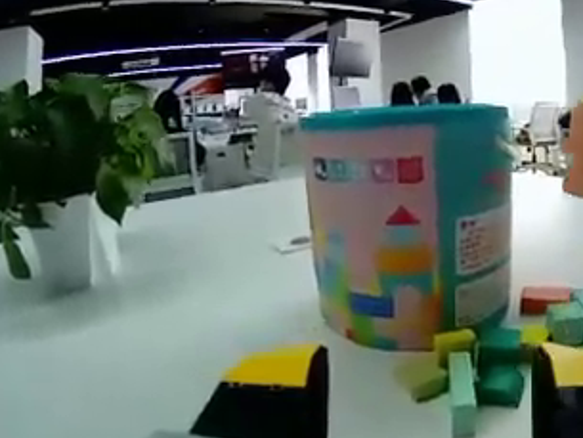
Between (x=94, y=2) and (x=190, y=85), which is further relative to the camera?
(x=190, y=85)

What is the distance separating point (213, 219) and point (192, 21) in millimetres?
6344

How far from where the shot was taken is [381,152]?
0.939ft

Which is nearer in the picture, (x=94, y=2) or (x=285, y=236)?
(x=285, y=236)

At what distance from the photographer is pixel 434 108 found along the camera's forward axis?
0.878ft

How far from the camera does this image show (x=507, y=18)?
453.3 cm

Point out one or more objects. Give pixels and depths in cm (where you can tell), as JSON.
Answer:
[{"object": "potted plant", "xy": [69, 169]}, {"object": "white table", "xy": [127, 379], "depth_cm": 32.8}]

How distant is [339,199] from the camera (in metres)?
0.321

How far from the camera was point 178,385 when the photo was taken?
32.1 cm

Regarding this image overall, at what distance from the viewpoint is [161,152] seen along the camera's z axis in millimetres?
599

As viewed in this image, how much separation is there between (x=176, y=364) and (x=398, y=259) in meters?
0.226

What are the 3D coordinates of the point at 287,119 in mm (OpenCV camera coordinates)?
(-41, -678, 2749)

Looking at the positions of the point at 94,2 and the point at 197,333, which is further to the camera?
the point at 94,2

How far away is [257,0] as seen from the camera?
527.0 cm

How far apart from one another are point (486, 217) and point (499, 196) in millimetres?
23

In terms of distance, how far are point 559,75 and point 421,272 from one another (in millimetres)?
5285

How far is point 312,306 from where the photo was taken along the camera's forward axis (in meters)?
0.438

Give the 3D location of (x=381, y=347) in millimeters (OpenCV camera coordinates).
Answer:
(73, 113, 336)
